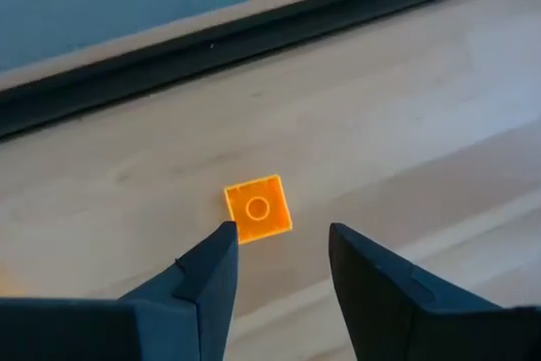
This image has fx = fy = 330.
Operator: Does the orange block at [258, 210] sit farther than 0.51 inches from the gripper's aim axis? Reply YES or NO.
Robot: YES
Operator: Along the gripper's pointing axis, does a displacement of 4 inches bring the fingertips beyond the plane level with the orange block at [258, 210]? Reply YES or NO.
Robot: YES
